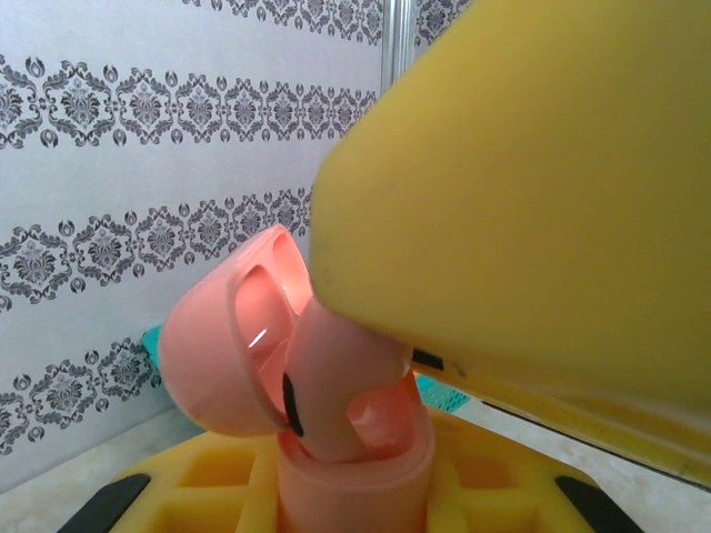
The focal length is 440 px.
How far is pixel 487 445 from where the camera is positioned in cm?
6.6

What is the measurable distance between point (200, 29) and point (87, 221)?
22.9cm

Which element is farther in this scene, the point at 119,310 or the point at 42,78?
the point at 119,310

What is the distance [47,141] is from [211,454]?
41.1 cm

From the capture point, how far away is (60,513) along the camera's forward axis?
374 millimetres

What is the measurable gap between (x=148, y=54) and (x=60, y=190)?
0.154 meters

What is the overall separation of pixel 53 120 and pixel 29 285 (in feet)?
0.478

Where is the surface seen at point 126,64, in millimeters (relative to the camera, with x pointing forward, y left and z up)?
(404, 207, 192)

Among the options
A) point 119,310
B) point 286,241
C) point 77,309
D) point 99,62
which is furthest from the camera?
point 119,310

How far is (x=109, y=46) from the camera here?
39.0 cm

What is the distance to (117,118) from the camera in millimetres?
408

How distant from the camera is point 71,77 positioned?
373 millimetres

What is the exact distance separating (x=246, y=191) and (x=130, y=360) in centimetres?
23.4

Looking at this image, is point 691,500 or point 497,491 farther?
point 691,500

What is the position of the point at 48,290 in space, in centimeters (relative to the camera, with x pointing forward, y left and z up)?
(39.4, 27.3, -1.8)

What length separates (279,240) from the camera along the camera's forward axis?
87 mm

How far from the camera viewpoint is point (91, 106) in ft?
1.280

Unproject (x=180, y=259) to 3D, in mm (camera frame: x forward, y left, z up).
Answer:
(490, 188, 12)

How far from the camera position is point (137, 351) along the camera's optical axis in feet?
1.547

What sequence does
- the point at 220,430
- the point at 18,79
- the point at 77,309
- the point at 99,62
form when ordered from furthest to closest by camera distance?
1. the point at 77,309
2. the point at 99,62
3. the point at 18,79
4. the point at 220,430

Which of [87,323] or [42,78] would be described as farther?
[87,323]

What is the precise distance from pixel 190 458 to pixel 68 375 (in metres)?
0.446

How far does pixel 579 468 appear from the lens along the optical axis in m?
0.434
